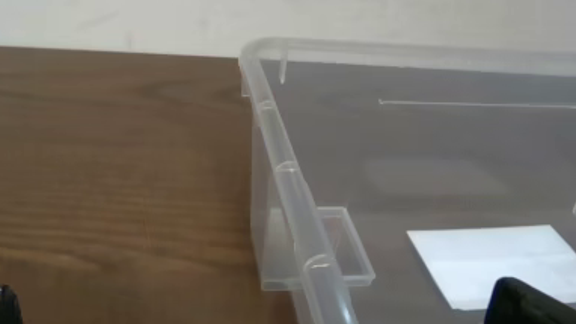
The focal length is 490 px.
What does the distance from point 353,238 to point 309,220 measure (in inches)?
7.65

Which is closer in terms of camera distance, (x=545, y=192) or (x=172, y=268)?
(x=172, y=268)

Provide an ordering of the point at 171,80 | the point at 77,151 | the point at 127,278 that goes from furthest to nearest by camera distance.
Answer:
the point at 171,80, the point at 77,151, the point at 127,278

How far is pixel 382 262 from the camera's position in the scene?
13.43 inches

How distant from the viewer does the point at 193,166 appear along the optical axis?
0.41 m

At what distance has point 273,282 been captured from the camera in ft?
1.05

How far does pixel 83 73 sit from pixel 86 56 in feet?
0.14

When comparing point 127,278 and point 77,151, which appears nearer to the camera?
point 127,278

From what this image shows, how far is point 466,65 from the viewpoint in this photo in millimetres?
342

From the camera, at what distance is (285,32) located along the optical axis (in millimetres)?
585

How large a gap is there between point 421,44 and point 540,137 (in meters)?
0.27

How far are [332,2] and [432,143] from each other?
0.894ft

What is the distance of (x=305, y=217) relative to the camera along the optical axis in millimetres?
170

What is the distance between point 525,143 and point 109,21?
1.475 feet

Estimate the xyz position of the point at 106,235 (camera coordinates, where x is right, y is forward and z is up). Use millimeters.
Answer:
(-125, 330, -51)

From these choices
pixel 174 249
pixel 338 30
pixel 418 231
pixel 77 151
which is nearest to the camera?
pixel 174 249

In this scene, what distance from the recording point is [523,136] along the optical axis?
0.38 m

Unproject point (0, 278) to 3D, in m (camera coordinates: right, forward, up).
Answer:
(-0.175, 0.286, -0.071)

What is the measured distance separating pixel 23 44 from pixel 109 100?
0.17 m

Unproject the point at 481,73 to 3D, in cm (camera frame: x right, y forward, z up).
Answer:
(13.3, 34.7, 6.2)

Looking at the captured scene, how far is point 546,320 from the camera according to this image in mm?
82

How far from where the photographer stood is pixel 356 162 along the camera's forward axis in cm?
36.4
